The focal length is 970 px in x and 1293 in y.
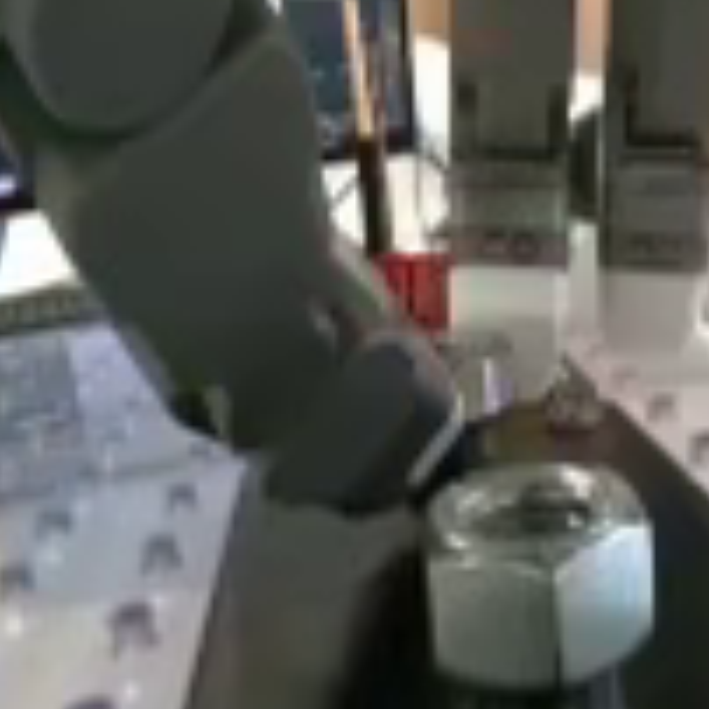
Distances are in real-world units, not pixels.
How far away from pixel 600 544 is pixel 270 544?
0.07 metres

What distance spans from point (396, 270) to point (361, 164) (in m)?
0.14

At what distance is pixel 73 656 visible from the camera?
0.14 m

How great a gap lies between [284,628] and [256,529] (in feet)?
0.10

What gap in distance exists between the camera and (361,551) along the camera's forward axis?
13.3 cm

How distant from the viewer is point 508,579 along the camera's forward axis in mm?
73

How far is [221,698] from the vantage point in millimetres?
104

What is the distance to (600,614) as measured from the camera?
0.07 metres

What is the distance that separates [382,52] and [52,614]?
2.951ft

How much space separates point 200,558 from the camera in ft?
0.54

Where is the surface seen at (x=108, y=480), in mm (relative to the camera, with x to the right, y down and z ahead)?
(-51, 20, 211)

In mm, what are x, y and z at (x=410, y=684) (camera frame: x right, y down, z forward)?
(6, 26, 100)

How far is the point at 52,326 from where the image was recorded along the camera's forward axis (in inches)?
33.74

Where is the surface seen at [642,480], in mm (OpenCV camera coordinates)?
(42, 14, 137)

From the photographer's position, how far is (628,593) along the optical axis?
0.08 metres

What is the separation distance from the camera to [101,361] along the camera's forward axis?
0.34 m
